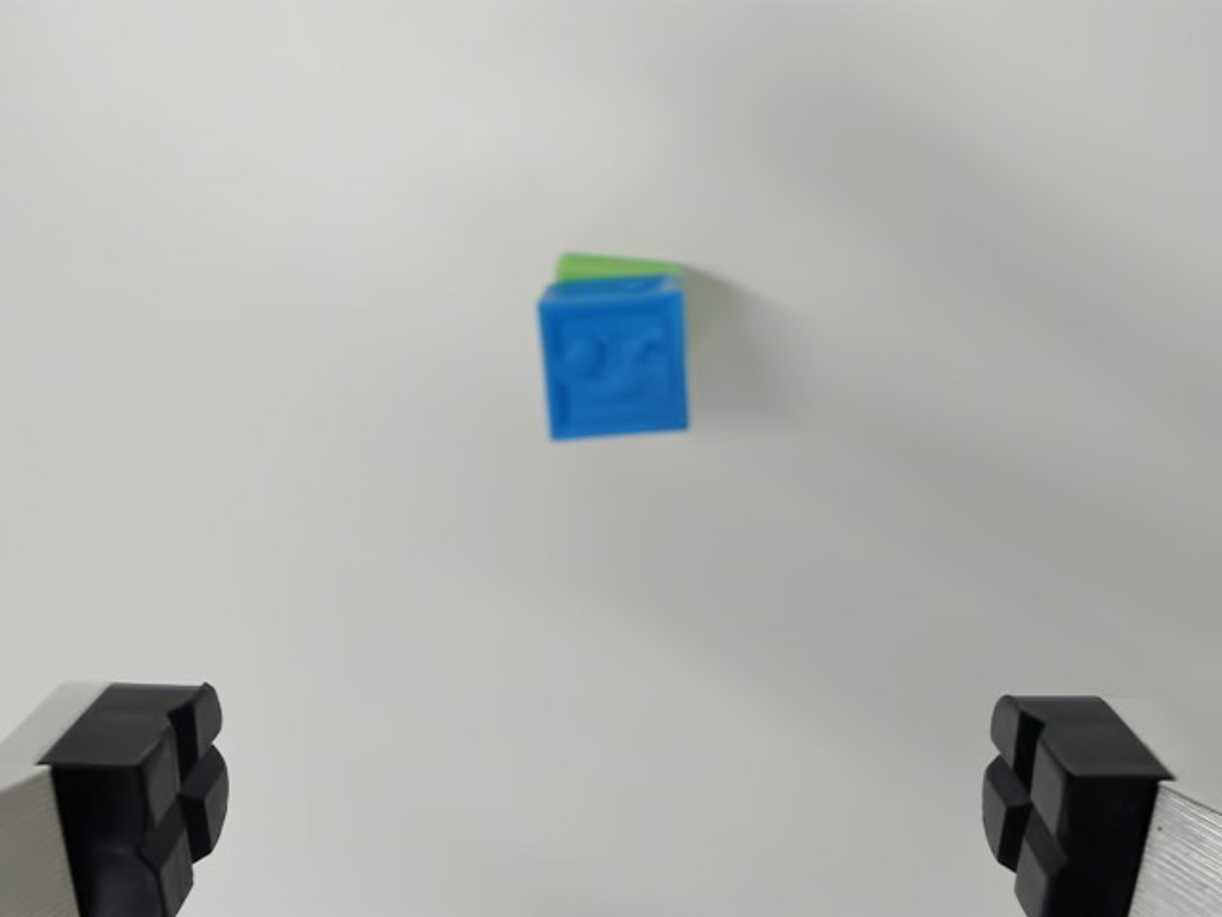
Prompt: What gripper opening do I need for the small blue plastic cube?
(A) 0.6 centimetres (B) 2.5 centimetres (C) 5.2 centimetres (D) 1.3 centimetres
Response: C

